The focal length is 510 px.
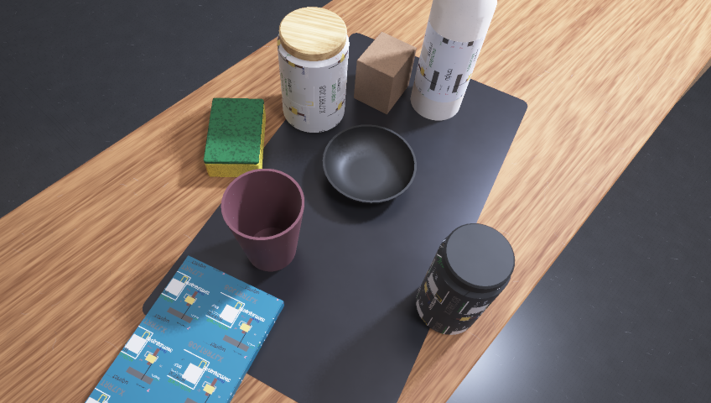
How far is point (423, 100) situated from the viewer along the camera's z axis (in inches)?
28.69

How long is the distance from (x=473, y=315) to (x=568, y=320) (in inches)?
43.85

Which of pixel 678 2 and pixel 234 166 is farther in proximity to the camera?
pixel 678 2

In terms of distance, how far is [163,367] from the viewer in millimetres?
537

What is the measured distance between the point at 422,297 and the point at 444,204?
0.522 feet

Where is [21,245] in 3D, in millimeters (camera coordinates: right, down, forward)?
(-404, 53, 612)

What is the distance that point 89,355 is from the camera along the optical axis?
21.79 inches

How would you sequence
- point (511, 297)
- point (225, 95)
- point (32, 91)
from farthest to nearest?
point (32, 91), point (225, 95), point (511, 297)

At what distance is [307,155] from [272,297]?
0.215 m

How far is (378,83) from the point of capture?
2.329 ft

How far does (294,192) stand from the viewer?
559 mm

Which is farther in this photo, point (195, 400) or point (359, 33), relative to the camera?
point (359, 33)

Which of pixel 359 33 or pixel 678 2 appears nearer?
pixel 359 33

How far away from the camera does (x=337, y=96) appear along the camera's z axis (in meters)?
0.674

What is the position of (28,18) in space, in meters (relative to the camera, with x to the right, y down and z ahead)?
(-1.273, -0.714, 1.973)

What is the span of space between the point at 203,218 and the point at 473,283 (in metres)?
0.357

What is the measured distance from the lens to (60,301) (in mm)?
581

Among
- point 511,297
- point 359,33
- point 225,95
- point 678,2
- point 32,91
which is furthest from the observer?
point 32,91

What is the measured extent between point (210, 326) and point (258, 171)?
180mm

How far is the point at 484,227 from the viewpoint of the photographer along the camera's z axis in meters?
0.496

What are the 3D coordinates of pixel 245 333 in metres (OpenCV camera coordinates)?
(-0.122, 0.146, 0.560)

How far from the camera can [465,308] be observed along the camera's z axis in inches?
19.86

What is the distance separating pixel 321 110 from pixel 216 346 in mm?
326
